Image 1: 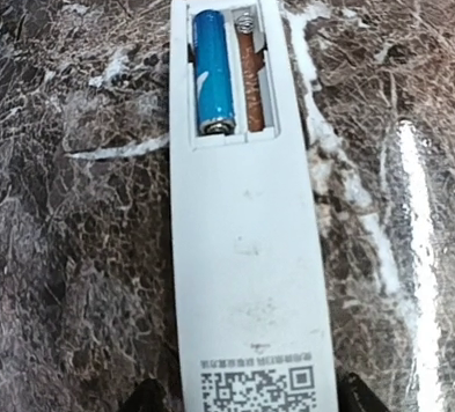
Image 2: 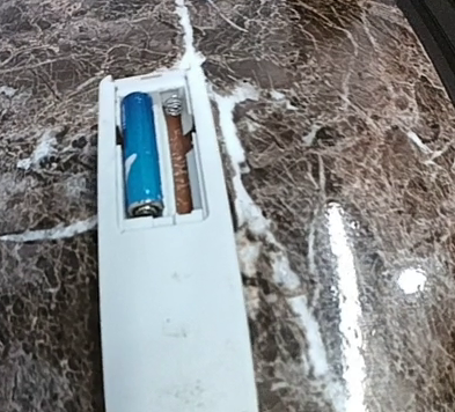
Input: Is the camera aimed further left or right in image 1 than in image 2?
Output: Left.
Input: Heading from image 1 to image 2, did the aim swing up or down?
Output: Up.
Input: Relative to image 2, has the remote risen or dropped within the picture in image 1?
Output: Risen.
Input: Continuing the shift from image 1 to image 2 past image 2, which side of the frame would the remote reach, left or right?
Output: Left.
